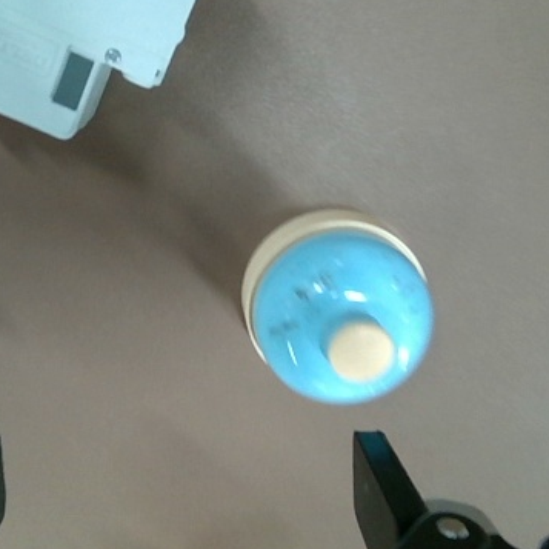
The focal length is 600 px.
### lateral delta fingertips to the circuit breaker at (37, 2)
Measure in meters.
Left: 0.034 m.

